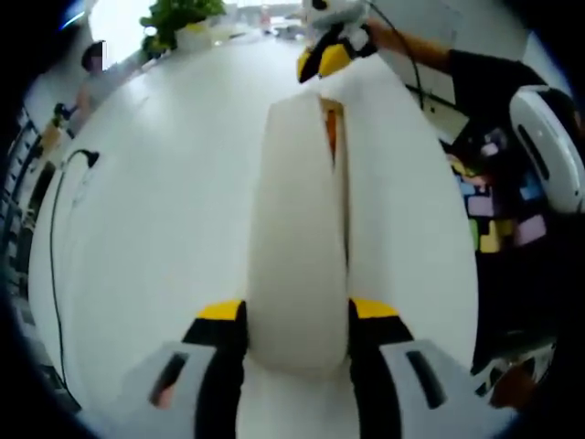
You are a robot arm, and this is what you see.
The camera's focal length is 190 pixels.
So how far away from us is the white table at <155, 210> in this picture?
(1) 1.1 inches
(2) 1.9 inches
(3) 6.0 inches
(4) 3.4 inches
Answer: (3)
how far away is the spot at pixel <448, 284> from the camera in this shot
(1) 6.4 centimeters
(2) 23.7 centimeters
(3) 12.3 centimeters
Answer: (3)
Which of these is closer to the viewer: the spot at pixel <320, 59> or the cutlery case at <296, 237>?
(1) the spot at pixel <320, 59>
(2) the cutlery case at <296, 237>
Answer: (2)
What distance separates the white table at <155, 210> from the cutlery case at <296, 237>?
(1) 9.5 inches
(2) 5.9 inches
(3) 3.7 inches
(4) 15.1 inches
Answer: (2)
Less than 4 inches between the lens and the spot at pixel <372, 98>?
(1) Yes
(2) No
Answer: (2)
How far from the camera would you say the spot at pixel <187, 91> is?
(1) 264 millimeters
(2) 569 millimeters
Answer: (1)
